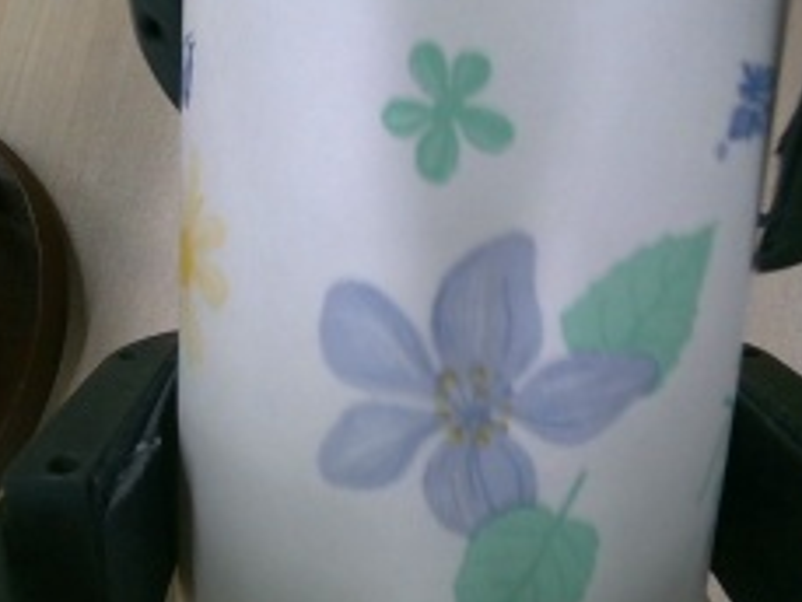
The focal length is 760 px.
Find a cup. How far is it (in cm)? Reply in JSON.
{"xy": [478, 82], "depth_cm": 4.7}
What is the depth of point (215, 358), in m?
0.061
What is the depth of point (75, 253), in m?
0.164
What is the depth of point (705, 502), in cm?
6.3
